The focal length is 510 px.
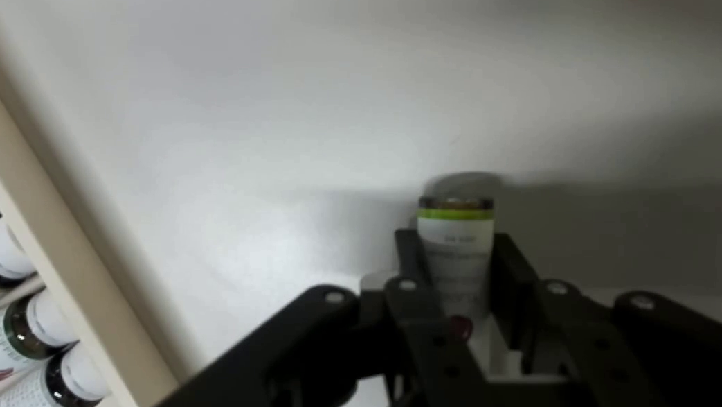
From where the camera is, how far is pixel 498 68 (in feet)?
0.557

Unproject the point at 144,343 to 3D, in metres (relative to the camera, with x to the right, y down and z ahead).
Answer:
(-0.082, 0.053, 0.193)

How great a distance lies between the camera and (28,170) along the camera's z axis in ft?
0.608

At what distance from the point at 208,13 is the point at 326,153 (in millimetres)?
64

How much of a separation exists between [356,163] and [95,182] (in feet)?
0.328

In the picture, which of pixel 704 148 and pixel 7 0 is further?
pixel 7 0

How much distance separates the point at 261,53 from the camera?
17.9 centimetres

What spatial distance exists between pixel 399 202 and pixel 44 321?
0.423 ft

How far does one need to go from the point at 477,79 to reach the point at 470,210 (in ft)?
0.157

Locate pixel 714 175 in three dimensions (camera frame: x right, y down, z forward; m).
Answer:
(0.116, -0.009, 0.166)

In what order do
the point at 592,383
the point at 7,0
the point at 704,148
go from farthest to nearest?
the point at 7,0 → the point at 704,148 → the point at 592,383

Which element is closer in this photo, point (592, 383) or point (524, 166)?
point (592, 383)

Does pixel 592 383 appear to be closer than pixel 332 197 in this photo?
Yes

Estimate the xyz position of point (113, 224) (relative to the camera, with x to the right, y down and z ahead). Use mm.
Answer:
(-95, 8, 194)

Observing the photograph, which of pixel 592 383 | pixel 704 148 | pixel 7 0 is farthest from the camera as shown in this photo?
pixel 7 0

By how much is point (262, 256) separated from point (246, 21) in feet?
0.275

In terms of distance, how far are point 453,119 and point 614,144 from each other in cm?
5.4

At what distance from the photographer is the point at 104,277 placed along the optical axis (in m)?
0.193

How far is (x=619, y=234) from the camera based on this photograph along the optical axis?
172 mm

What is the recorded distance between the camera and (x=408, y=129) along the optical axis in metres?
0.176

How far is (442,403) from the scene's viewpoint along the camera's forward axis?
0.078 metres

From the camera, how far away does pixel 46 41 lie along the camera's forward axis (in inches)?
7.41

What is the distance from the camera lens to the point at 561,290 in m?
0.126
